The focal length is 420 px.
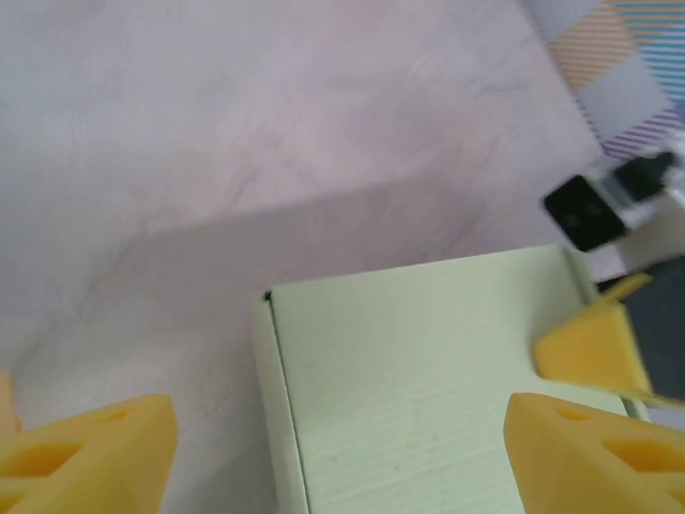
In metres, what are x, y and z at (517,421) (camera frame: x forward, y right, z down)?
(0.088, 0.038, 0.034)

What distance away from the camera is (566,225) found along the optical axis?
0.806 ft

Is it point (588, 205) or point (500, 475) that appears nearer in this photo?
point (500, 475)

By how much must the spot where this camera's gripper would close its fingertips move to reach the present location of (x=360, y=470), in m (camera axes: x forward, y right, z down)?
(0.051, 0.007, 0.038)

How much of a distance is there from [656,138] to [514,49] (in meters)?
0.236

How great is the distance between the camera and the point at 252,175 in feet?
0.841

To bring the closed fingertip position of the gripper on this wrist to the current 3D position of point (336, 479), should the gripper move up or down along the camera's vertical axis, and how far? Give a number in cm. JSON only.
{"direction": "down", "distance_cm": 3.9}

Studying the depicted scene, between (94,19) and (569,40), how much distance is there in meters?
0.644

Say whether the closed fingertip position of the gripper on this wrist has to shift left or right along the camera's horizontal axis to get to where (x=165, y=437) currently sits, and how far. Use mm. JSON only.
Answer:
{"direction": "left", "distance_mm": 37}

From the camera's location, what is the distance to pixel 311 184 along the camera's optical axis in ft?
0.913

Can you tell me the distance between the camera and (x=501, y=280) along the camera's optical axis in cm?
18.0

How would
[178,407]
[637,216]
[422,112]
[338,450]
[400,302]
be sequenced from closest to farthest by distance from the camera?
[338,450] → [400,302] → [178,407] → [637,216] → [422,112]

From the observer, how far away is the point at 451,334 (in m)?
0.168

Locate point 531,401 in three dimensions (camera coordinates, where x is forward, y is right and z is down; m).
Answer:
(0.084, 0.039, 0.029)

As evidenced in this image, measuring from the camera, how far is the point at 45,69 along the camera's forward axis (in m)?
0.214

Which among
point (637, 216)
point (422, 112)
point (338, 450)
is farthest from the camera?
point (422, 112)

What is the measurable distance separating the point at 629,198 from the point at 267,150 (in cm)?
20.6

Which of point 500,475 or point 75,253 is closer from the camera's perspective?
point 500,475

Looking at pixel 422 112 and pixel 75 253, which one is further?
pixel 422 112

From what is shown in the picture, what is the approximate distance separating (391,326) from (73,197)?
0.161 metres

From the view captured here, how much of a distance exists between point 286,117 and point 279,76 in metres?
0.035

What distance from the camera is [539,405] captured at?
82 mm

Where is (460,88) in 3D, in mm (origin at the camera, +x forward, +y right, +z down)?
(425, 126, -173)

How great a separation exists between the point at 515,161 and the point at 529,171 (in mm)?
22

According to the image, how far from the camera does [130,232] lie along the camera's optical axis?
20.7 cm

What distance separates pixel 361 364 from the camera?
0.508 feet

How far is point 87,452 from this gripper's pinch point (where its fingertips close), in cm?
4.9
